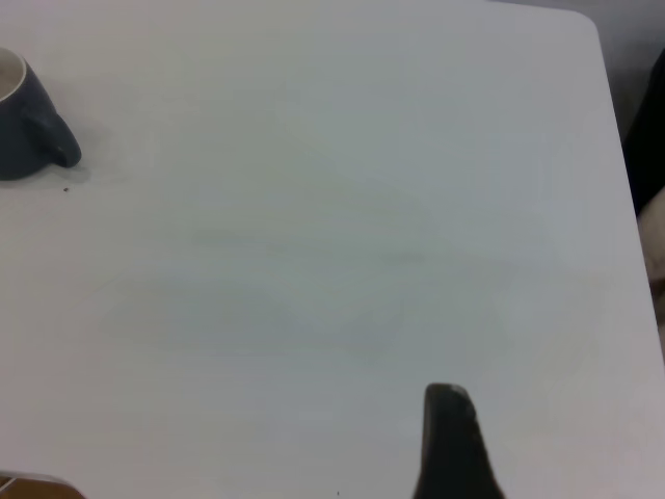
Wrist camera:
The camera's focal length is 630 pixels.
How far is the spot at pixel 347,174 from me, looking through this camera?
I'd say 0.587 m.

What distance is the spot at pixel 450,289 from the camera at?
Around 0.530 m.

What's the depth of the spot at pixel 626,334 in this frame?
The depth is 0.517 m.

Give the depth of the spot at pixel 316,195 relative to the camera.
Roughly 0.572 m.

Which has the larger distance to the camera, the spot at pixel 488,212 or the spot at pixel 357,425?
It's the spot at pixel 488,212.

